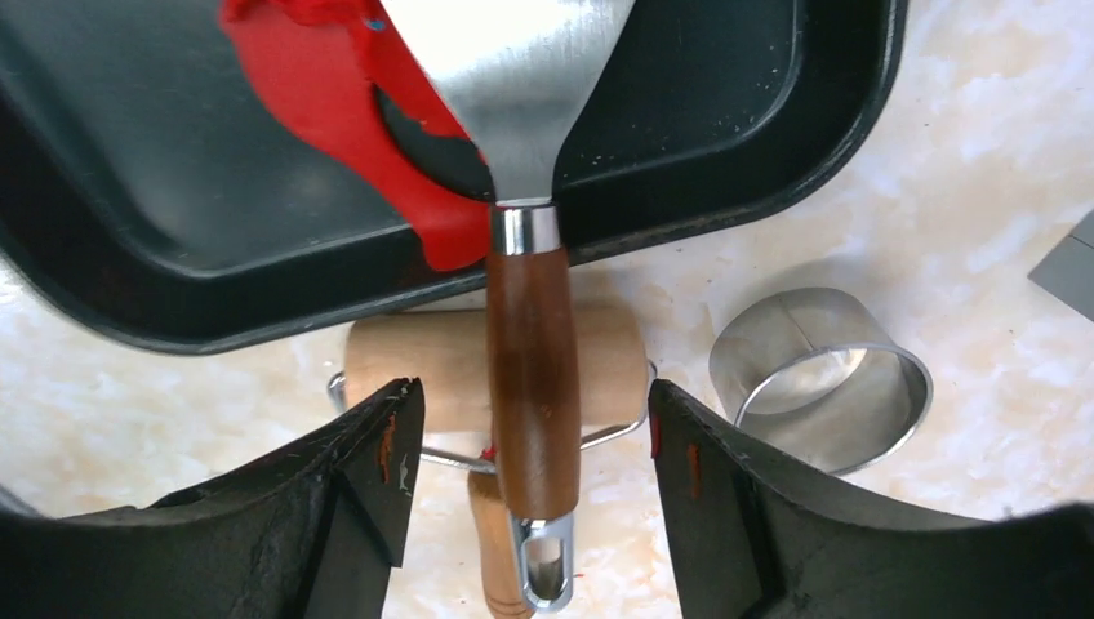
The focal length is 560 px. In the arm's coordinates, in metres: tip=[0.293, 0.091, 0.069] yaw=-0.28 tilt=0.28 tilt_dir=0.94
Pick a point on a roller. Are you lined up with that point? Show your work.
Roller: pixel (427, 344)
Going straight down, the gripper lands at: (532, 390)
Error right in the image ~ -0.030 m
Error up in the image ~ -0.003 m
Image right, in the arm's axes = (cos(yaw), sin(yaw)) = (cos(-0.28), sin(-0.28)) = (0.961, -0.276)
Image up, in the arm's axes = (-sin(yaw), cos(yaw)) = (0.276, 0.961)
Move = error right * image right + error up * image up = -0.030 * (0.961, -0.276) + (-0.003) * (0.276, 0.961) = (-0.030, 0.005) m
Target = tip + move = (0.293, 0.091) + (-0.030, 0.005) = (0.263, 0.096) m
Distance to move = sqrt((-0.030)**2 + 0.005**2) = 0.030 m
Lined up (within 0.02 m)? 0.030 >= 0.02, so no
